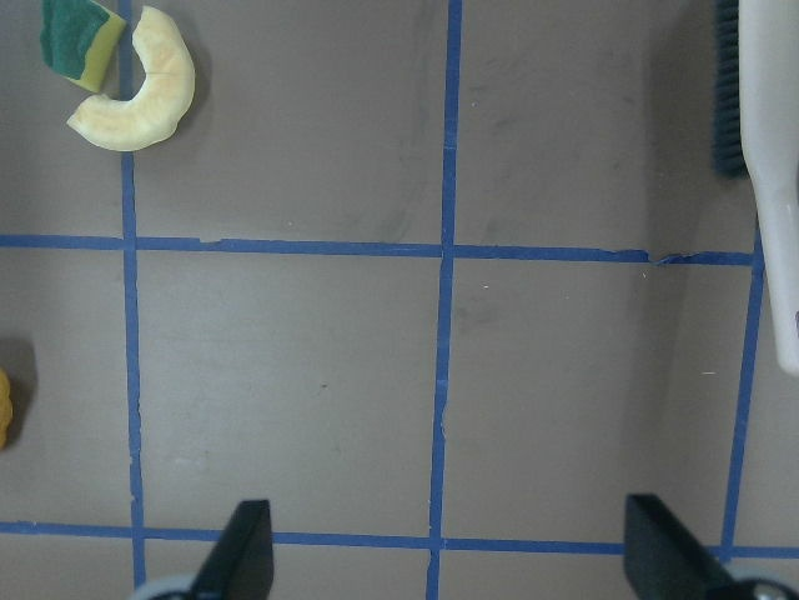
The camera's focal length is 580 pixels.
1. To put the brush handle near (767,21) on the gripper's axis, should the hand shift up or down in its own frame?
up
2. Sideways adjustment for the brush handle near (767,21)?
right: 22 cm
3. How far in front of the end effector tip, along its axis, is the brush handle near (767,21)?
23 cm
